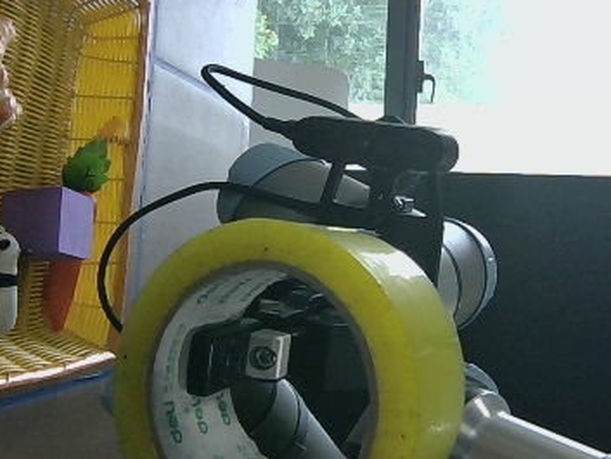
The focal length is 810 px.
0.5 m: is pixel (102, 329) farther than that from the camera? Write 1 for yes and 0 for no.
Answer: 1
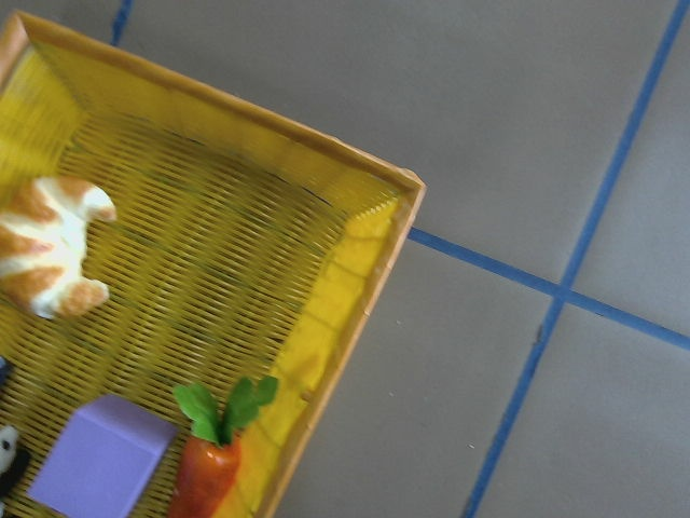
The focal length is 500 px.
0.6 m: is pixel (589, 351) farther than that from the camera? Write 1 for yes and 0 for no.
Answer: 0
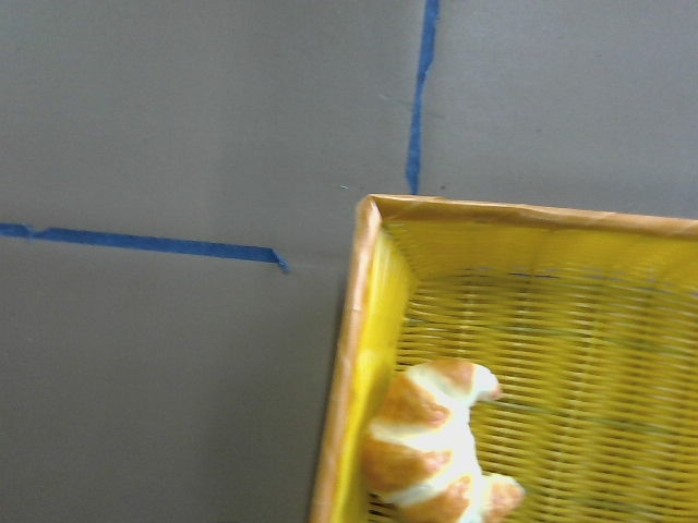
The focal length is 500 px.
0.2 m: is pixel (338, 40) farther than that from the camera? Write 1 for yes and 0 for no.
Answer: 1
